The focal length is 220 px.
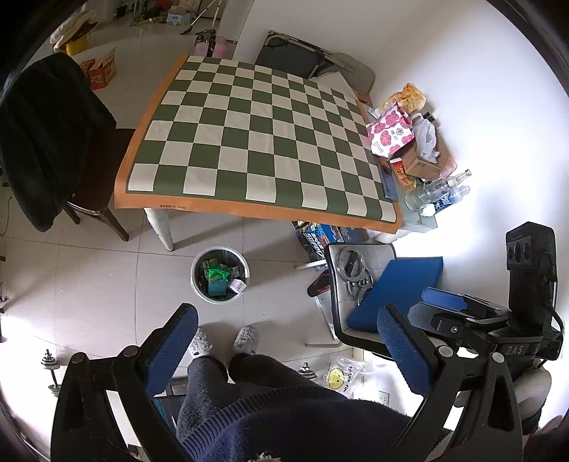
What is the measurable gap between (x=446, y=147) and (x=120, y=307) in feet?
5.866

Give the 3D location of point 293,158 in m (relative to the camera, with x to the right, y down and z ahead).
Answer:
(0.021, -0.232, 0.584)

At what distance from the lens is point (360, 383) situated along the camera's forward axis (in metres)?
1.017

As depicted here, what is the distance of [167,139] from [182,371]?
1028 mm

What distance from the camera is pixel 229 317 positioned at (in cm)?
105.4

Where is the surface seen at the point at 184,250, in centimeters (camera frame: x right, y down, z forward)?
(-53.8, 5.4, 106.7)

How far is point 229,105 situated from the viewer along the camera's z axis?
0.563 metres

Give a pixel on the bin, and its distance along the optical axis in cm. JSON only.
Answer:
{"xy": [219, 275], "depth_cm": 86.1}

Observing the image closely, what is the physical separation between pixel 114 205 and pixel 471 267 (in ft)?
5.947

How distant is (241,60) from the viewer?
114.9 cm

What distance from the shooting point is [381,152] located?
749 millimetres

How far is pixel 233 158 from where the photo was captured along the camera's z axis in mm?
509

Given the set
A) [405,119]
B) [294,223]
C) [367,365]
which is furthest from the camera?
[294,223]

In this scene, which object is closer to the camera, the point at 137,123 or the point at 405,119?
the point at 405,119

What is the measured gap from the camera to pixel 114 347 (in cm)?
74.7

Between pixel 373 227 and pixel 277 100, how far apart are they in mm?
555

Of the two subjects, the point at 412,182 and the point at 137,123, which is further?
the point at 137,123

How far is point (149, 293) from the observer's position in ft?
3.027
